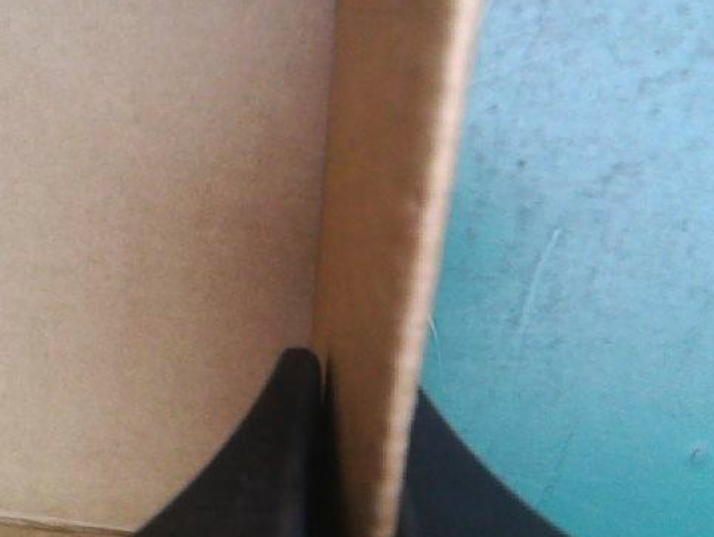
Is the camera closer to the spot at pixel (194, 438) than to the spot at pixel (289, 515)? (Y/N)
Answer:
N
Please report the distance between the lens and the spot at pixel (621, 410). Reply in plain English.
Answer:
Close to 0.188 metres.
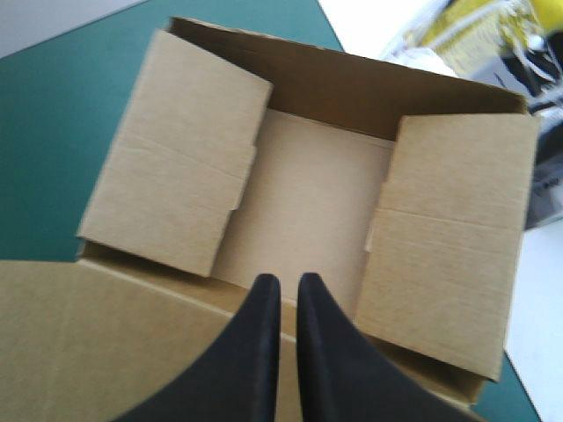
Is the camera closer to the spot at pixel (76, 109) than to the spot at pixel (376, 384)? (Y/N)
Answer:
N
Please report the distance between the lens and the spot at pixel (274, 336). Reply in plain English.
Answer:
Close to 0.094 metres.
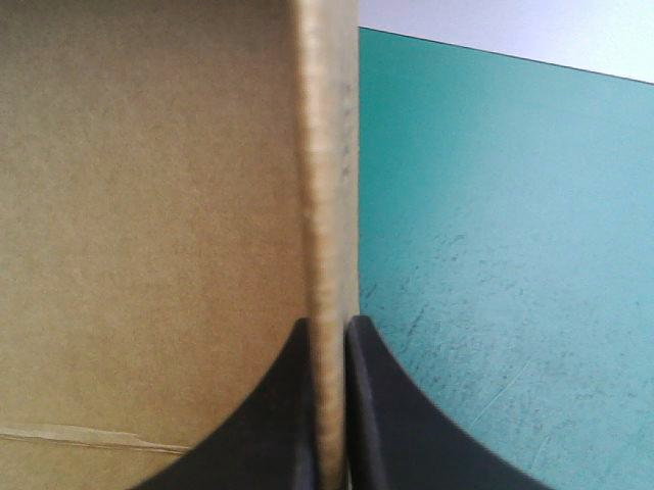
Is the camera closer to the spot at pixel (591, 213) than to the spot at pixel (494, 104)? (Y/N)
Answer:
Y
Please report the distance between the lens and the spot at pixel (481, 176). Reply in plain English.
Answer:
Close to 0.477 metres.
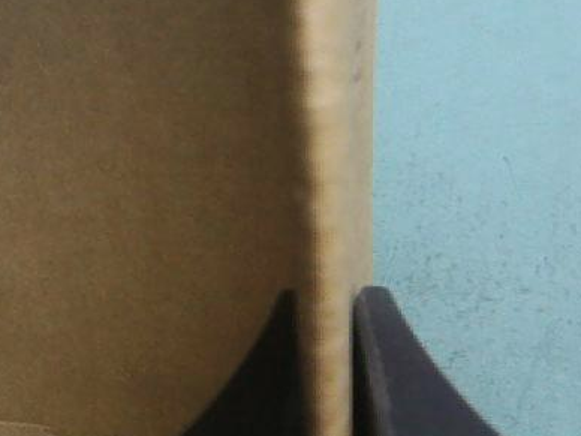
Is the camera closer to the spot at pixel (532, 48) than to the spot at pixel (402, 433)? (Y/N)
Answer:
N
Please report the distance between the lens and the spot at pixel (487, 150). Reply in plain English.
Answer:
Close to 0.398 metres.
